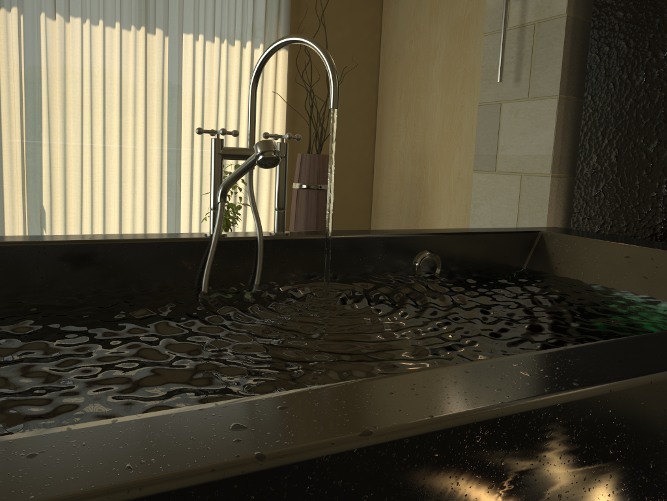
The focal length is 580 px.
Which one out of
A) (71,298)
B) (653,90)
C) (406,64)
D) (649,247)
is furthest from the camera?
(406,64)

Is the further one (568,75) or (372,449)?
(568,75)

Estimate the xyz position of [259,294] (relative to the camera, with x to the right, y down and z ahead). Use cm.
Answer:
(-16, 12, 127)

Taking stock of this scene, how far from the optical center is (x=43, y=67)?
119 inches

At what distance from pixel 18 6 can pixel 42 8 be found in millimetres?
111

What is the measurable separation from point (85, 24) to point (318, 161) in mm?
1446

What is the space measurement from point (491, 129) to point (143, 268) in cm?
184

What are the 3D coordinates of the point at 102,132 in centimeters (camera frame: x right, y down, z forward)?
(-128, -61, 320)

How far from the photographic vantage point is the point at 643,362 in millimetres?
574

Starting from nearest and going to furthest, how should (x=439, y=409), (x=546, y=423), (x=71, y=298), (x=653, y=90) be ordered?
(x=439, y=409) < (x=546, y=423) < (x=71, y=298) < (x=653, y=90)

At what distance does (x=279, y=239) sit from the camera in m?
1.40

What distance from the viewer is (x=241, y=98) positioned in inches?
139

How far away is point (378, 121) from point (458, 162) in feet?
3.01

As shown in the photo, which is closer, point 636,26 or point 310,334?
point 310,334

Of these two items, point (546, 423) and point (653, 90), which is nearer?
point (546, 423)

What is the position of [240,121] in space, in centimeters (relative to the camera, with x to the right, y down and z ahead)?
(-57, -73, 354)

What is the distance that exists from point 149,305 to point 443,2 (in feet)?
9.51

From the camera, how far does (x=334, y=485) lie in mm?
383

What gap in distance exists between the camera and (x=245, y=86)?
354cm

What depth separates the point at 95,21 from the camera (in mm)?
3089

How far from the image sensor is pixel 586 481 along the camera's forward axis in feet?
1.68

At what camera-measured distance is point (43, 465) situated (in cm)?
34

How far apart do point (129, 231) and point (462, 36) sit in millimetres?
2197
